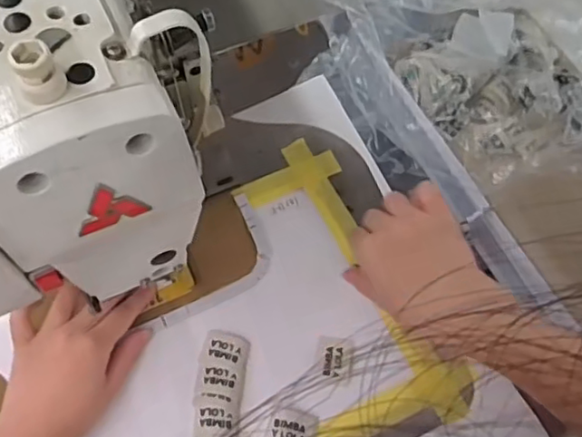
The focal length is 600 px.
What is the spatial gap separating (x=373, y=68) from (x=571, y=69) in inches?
7.80

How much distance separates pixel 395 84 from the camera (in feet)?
1.85

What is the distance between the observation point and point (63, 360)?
0.43 m

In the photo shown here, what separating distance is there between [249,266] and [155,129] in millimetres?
247

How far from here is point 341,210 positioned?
0.54m

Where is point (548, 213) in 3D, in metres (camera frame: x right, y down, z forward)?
(0.227, -0.004, 0.531)

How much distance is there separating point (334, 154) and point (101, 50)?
0.31 metres

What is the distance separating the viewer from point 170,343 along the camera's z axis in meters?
0.48

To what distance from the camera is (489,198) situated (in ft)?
1.73

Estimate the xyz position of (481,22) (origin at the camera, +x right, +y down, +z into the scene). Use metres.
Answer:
(0.187, -0.193, 0.589)

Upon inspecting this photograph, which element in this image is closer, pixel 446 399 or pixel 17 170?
pixel 17 170

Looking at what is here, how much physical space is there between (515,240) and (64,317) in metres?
0.37

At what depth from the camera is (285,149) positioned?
0.56 meters

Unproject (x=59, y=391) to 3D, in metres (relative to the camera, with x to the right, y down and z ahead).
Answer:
(-0.163, 0.121, 0.421)

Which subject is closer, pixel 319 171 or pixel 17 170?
pixel 17 170

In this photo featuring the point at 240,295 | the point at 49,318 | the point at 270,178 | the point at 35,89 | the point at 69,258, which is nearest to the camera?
the point at 35,89

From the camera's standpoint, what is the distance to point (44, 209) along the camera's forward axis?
0.29m

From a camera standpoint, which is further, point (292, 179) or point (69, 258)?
point (292, 179)

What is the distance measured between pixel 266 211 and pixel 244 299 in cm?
8.3

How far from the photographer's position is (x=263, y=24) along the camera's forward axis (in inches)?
24.97

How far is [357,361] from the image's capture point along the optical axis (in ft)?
1.56

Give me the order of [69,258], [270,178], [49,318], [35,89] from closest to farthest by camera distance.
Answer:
[35,89], [69,258], [49,318], [270,178]

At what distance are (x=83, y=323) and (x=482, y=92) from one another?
416mm
